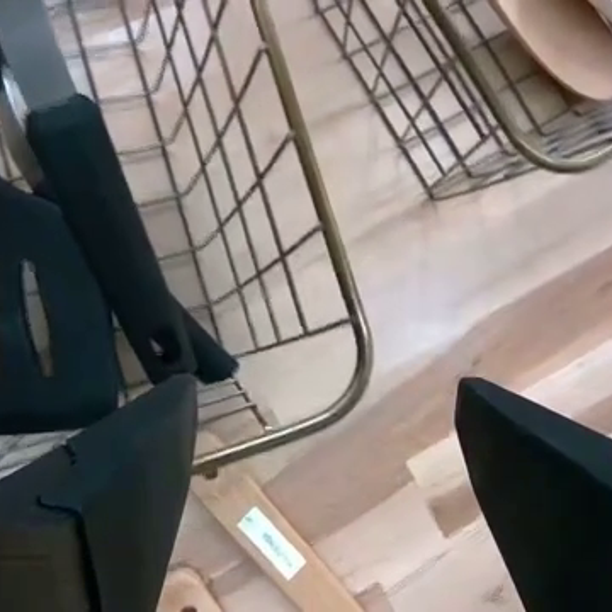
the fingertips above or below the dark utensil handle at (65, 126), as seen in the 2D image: below
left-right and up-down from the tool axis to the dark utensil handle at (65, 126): 8.3 cm to the left, then 5.1 cm up
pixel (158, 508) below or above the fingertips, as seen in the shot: below
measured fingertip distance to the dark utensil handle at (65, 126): 14.1 cm
